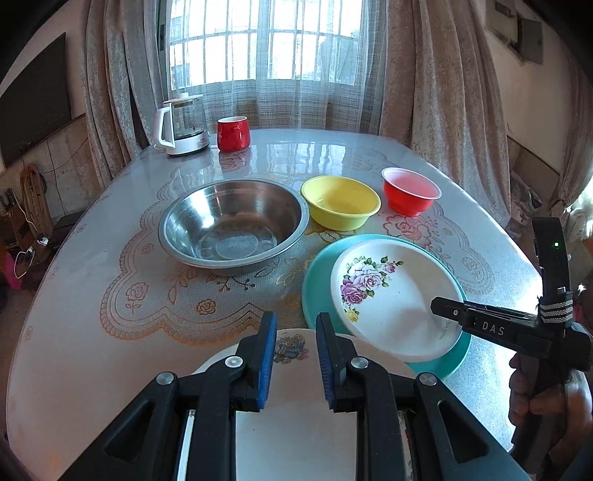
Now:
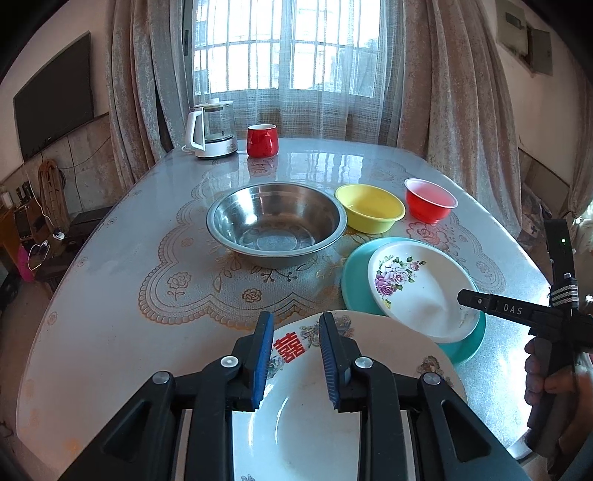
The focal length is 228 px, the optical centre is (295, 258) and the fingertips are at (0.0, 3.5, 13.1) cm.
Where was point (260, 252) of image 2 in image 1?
[209, 262]
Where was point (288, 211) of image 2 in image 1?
[249, 210]
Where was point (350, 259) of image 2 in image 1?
[314, 263]
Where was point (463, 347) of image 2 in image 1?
[444, 362]
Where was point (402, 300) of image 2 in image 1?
[373, 309]
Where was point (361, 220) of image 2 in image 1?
[329, 217]
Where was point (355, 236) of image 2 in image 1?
[323, 235]
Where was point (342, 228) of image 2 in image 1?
[302, 228]
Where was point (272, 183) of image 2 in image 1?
[230, 180]
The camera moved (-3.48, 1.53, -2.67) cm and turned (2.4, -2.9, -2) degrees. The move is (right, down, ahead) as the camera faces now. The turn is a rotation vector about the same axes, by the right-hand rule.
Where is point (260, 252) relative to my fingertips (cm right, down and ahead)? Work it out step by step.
In image 1: (209, 262)
Lens distortion: too large to triangulate
Estimated depth ≈ 22.3 cm
Right of the camera = (x - centre x) * depth / focal length = (260 - 295) * 22.3 / 228 = -3.4 cm
Down from the camera = (y - centre y) * depth / focal length = (252 - 258) * 22.3 / 228 = -0.6 cm
From the fingertips = (right, down, depth) - fingertips = (-3.4, -0.6, 22.3) - (0.0, 3.5, 13.1) = (-3.4, -4.1, 9.2) cm
Between the fingers? no
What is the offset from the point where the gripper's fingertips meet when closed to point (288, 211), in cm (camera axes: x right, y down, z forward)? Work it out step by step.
In image 1: (249, 210)
Lens distortion: too large to triangulate
Estimated depth ≈ 34.8 cm
Right of the camera = (x - centre x) * depth / focal length = (288 - 295) * 34.8 / 228 = -1.1 cm
Down from the camera = (y - centre y) * depth / focal length = (211 - 258) * 34.8 / 228 = -7.2 cm
From the fingertips = (right, down, depth) - fingertips = (-1.1, -7.2, 34.8) - (0.0, 3.5, 13.1) = (-1.1, -10.7, 21.7) cm
Between the fingers? no
